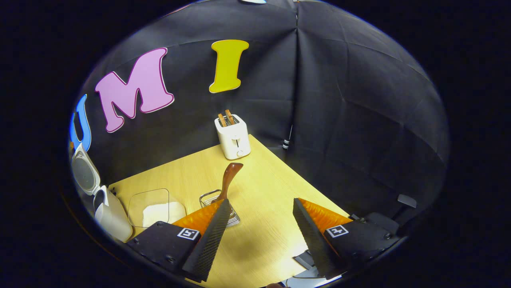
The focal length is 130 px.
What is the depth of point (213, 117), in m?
0.609
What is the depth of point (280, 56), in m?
0.476
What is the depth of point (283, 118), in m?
0.741
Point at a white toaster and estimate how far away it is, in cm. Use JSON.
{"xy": [233, 134], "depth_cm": 51.8}
